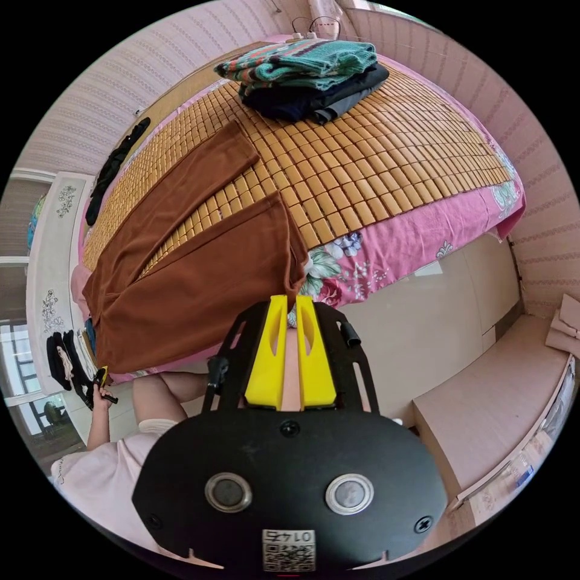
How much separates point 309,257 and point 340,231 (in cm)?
5.9

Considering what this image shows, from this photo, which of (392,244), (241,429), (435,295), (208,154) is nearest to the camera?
(241,429)

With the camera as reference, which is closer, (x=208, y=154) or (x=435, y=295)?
(x=208, y=154)

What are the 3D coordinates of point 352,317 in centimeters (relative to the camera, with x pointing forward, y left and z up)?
(70.3, -26.2, -9.0)

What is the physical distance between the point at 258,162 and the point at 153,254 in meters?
0.320

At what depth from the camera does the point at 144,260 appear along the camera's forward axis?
0.325 meters

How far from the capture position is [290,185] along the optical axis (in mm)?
242

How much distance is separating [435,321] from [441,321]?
37mm

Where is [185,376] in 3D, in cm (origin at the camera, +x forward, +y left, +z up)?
(58.9, 45.1, -33.8)

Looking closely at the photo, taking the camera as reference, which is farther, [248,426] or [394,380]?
[394,380]

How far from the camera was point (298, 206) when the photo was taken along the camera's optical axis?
0.788ft

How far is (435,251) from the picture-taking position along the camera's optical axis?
0.709 feet

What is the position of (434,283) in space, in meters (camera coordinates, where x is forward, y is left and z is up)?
(0.602, -0.644, 0.062)

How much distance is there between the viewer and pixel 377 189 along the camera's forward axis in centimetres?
21.1

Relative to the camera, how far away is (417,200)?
0.194 m

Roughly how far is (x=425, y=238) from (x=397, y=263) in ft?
0.204

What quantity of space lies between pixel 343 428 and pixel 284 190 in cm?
29.6

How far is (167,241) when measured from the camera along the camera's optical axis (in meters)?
0.314

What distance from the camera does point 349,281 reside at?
0.238m

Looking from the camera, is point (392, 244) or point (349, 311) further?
point (349, 311)

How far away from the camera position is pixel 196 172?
0.947ft

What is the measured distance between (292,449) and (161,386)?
71.2cm

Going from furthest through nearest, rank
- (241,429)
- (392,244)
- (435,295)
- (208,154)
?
(435,295) > (208,154) > (392,244) > (241,429)
